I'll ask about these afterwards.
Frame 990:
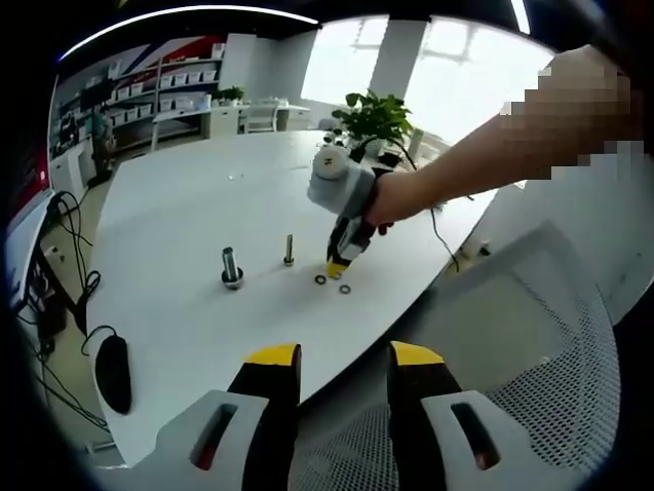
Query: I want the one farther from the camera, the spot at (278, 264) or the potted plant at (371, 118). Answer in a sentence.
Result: When the spot at (278, 264) and the potted plant at (371, 118) are compared by camera distance, the farther is the potted plant at (371, 118).
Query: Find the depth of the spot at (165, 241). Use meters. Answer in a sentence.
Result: The estimated depth of the spot at (165, 241) from the camera is 0.354 metres.
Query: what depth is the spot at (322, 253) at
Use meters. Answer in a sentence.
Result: The camera depth at the spot at (322, 253) is 0.418 metres.
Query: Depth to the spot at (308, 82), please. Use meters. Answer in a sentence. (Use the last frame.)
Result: From the lens, the spot at (308, 82) is about 3.480 metres away.
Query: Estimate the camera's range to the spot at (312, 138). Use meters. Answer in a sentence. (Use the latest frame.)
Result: In camera coordinates, the spot at (312, 138) has a depth of 1.206 metres.
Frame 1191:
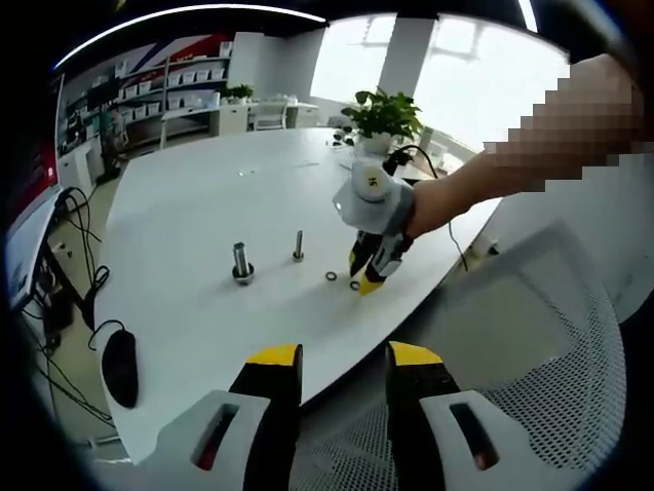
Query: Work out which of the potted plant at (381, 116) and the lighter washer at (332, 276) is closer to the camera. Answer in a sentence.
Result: Between the potted plant at (381, 116) and the lighter washer at (332, 276), the one that comes first in depth is the lighter washer.
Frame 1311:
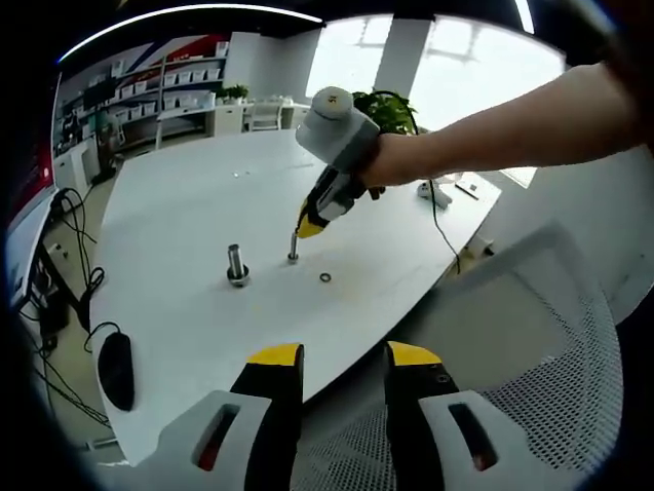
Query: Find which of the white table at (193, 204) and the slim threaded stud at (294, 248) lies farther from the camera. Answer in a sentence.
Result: Out of the white table at (193, 204) and the slim threaded stud at (294, 248), the one further from the camera is the white table.
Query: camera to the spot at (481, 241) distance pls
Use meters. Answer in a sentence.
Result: From the lens, the spot at (481, 241) is about 1.947 metres away.
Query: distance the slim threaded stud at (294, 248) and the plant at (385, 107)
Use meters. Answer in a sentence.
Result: The segment joining the slim threaded stud at (294, 248) and the plant at (385, 107) has a length of 0.963 metres.
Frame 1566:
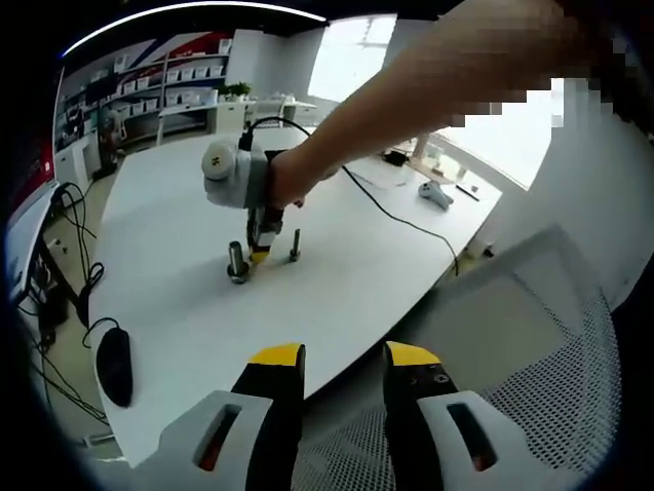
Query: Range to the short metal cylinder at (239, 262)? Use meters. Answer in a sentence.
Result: From the lens, the short metal cylinder at (239, 262) is about 0.302 metres away.
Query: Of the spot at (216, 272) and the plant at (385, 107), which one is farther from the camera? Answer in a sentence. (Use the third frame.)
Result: Between the spot at (216, 272) and the plant at (385, 107), the one that lies farther from the camera is the plant at (385, 107).
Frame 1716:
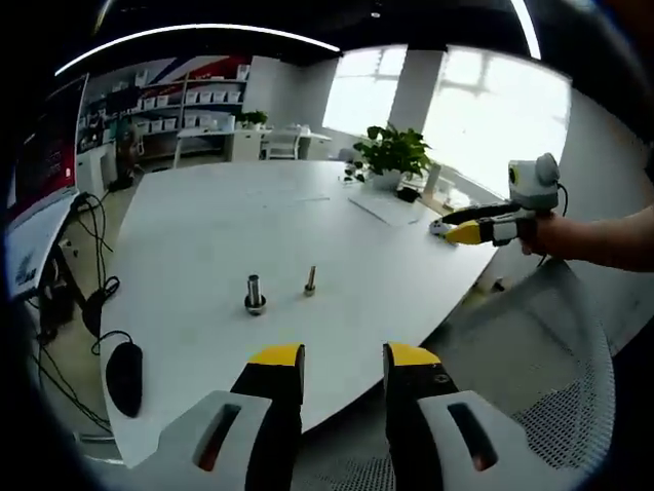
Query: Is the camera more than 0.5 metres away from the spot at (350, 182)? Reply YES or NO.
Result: YES
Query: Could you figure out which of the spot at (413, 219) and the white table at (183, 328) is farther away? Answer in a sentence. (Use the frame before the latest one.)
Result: Between the spot at (413, 219) and the white table at (183, 328), the more distant from the lens is the spot at (413, 219).
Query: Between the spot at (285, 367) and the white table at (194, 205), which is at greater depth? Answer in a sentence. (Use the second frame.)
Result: Of the spot at (285, 367) and the white table at (194, 205), the one farther from the camera is the white table at (194, 205).
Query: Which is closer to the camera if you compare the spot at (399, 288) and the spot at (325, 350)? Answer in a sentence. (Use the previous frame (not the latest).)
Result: Looking at the spot at (399, 288) and the spot at (325, 350), what sits nearer the lens is the spot at (325, 350).
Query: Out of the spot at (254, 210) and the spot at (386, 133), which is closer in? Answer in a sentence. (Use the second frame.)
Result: The spot at (254, 210) and the spot at (386, 133) differ in depth, and the closer of them is the spot at (254, 210).
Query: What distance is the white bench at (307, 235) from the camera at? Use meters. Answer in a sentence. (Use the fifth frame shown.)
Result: The range from the camera to the white bench at (307, 235) is 0.567 metres.
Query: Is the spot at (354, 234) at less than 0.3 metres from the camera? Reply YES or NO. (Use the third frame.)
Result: NO
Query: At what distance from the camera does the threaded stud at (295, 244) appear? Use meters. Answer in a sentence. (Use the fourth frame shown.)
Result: From where the picture was taken, the threaded stud at (295, 244) is about 0.367 metres away.
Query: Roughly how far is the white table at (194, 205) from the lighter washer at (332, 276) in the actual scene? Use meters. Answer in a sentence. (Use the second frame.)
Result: Taking depth into account, the white table at (194, 205) and the lighter washer at (332, 276) are 0.382 metres apart.
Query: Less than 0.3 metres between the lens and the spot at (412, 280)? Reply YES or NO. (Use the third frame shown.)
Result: NO
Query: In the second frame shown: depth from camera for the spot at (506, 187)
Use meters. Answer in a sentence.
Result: The spot at (506, 187) lies at roughly 0.179 metres from the camera.
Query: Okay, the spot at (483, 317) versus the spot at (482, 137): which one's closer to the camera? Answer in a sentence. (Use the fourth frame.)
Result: Weighing the spot at (483, 317) against the spot at (482, 137) for camera distance, the nearer is the spot at (483, 317).
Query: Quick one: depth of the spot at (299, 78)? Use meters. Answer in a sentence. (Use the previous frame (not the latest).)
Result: The camera sees the spot at (299, 78) at a depth of 3.557 metres.
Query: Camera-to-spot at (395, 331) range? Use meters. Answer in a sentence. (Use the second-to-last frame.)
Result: Along the camera's viewing axis, the spot at (395, 331) is 0.317 metres out.
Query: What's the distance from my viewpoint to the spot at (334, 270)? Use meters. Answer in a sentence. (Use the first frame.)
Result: The camera's distance to the spot at (334, 270) comes out to 0.343 metres.
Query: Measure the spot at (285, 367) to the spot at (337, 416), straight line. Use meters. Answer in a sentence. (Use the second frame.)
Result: A string stretched from the spot at (285, 367) to the spot at (337, 416) would measure 0.191 metres.
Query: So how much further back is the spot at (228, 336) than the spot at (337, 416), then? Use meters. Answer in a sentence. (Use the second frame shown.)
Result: The difference in camera distance, the spot at (228, 336) minus the spot at (337, 416), is 0.053 metres.
